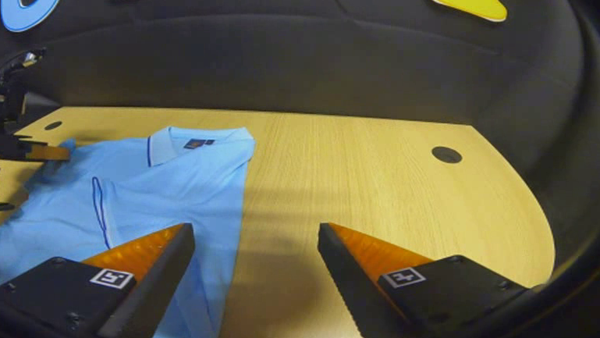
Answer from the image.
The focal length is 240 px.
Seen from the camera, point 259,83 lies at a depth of 42.2 cm.
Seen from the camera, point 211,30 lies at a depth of 31.0 cm.
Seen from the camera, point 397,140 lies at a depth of 42.3 cm.
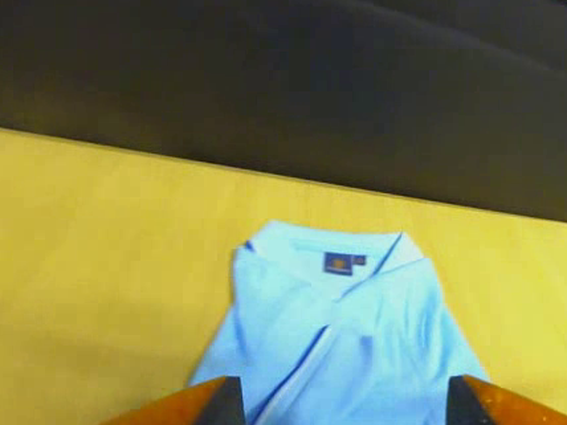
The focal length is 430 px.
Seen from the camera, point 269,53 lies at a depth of 37.3 cm.
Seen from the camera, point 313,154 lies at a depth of 47.4 cm.
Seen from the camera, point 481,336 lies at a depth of 31.9 cm.
